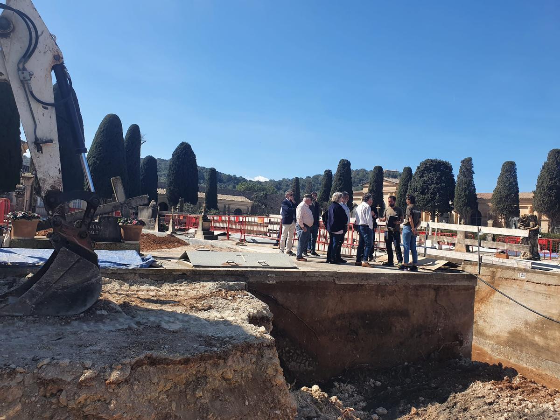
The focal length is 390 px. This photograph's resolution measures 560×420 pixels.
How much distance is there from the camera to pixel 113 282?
16.8ft

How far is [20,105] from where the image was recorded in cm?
411

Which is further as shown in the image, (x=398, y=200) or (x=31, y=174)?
(x=398, y=200)

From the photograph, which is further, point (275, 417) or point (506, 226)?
point (506, 226)

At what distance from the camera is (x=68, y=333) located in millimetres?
3342

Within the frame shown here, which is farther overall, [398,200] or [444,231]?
[398,200]

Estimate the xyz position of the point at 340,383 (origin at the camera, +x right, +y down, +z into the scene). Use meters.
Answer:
(0.99, 2.83, 6.39)

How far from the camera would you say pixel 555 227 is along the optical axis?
33.2m

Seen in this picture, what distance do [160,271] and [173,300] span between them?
0.90 m

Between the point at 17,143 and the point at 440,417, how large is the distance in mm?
24129

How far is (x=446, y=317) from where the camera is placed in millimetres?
7648

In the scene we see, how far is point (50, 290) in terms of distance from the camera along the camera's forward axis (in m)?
3.67

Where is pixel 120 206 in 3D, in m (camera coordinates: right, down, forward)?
(-1.90, -0.05, 4.65)

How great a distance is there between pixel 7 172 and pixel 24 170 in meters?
13.0

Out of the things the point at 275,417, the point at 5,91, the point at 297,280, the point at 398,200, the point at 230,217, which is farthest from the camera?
the point at 398,200

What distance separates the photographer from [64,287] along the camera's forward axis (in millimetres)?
3738

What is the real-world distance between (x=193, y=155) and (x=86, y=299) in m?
40.8

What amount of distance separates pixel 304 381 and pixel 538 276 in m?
4.79

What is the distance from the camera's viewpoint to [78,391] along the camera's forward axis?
2680mm

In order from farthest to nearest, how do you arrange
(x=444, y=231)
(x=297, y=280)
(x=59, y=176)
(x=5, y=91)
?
(x=444, y=231) → (x=5, y=91) → (x=297, y=280) → (x=59, y=176)

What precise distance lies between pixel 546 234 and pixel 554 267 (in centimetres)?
2236

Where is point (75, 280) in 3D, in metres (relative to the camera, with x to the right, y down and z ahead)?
(-1.98, 0.69, 3.80)

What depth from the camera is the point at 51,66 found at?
168 inches
